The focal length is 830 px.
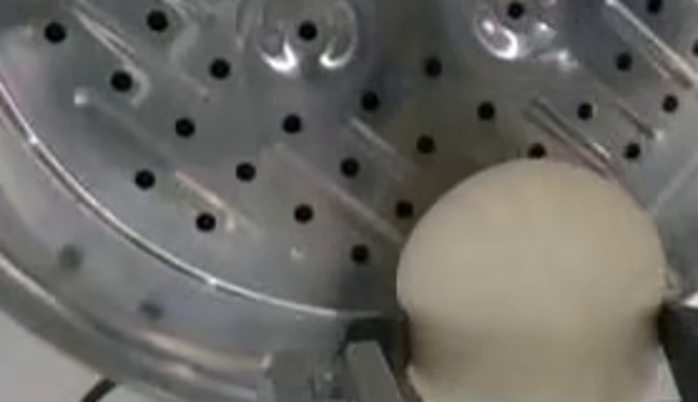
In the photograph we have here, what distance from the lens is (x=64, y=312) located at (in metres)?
0.230

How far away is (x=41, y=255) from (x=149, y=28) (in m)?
0.083

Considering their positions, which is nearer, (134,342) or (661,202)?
(134,342)

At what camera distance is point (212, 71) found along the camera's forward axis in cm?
28.8

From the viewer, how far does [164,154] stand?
295mm

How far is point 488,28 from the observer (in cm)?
28.3

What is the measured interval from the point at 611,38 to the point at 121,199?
0.179 m

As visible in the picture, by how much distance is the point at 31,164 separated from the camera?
0.282 metres

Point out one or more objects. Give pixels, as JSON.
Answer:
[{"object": "baozi", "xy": [528, 270]}]

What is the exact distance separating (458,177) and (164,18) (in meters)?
0.113

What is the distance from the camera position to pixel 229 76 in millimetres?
288

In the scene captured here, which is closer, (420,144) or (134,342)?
(134,342)

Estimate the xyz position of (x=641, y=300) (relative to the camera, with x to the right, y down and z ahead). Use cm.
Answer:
(8.2, 2.8, 22.3)

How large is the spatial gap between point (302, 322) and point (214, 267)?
0.038 meters

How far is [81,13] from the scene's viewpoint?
0.281 meters

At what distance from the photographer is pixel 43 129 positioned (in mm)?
288

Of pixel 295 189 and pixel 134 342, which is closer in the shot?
pixel 134 342

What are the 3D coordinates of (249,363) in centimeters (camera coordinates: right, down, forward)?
(-2.8, 4.7, 25.8)
